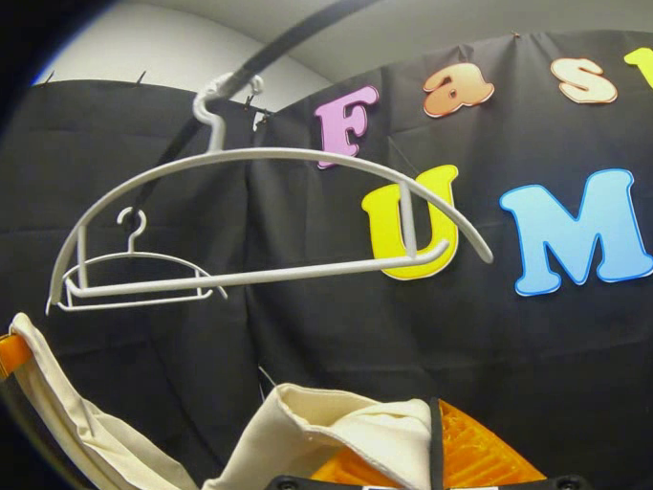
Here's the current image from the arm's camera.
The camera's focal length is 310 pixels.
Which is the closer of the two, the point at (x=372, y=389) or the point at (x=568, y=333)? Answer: point at (x=568, y=333)
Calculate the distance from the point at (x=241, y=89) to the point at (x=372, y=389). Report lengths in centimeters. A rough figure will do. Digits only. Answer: 77
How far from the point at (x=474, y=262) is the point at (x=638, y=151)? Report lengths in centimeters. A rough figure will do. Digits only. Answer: 54
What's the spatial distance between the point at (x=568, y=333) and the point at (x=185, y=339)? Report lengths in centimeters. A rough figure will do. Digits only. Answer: 103
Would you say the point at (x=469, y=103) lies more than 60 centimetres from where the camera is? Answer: yes
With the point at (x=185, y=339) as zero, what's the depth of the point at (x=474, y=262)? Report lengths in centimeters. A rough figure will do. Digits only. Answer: -22
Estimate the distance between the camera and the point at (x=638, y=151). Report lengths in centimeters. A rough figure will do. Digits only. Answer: 40
